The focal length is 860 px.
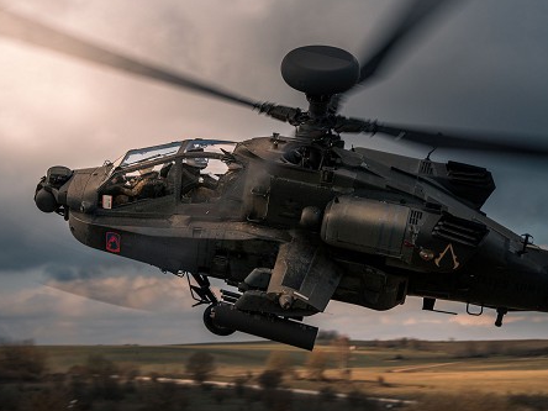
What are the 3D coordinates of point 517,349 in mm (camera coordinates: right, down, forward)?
(5523, 3273, 19784)

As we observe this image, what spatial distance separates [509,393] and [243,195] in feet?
20.4

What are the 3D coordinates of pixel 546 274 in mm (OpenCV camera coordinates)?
(4136, 1050, 13268)

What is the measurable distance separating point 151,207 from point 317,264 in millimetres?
2897

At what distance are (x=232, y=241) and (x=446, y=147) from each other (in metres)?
3.44

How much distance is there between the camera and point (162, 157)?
13760mm

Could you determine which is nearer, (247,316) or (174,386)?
(247,316)

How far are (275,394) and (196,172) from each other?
4161 mm

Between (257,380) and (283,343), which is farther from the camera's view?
(257,380)

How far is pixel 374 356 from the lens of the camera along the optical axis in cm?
1787

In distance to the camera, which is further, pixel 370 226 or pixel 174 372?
pixel 174 372

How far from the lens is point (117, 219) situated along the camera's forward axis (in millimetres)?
13765

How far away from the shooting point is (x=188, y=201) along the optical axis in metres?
13.4

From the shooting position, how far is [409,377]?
16591mm

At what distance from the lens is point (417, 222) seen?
1232 cm

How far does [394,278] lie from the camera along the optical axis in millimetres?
13035

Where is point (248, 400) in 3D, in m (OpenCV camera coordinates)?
(-0.44, 3.37, 14.94)

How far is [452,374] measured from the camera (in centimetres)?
1693

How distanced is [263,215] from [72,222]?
3473 mm

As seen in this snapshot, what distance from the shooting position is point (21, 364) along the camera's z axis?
1523 cm

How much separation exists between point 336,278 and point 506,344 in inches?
344
